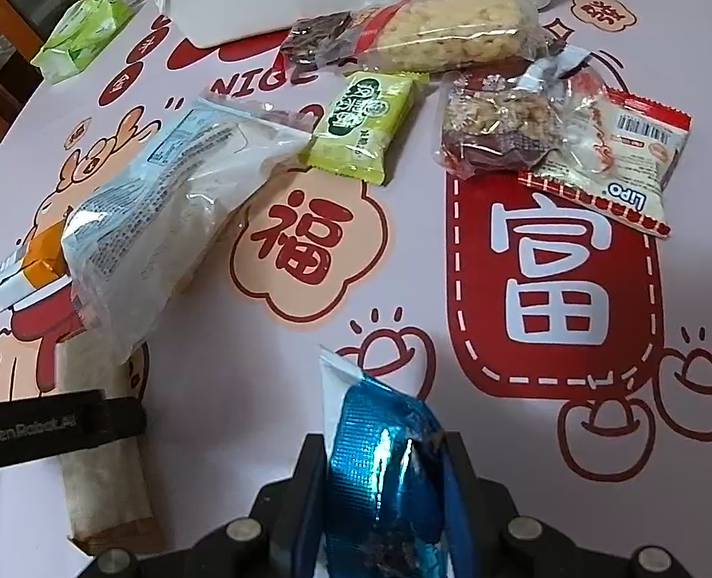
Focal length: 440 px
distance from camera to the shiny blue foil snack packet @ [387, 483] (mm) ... 92
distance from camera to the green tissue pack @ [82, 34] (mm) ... 442
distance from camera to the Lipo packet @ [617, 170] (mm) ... 160
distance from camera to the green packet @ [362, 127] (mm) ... 208
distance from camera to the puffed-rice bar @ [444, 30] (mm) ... 204
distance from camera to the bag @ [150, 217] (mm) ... 206
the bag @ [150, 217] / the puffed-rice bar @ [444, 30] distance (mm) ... 181
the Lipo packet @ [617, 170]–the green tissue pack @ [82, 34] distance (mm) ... 641
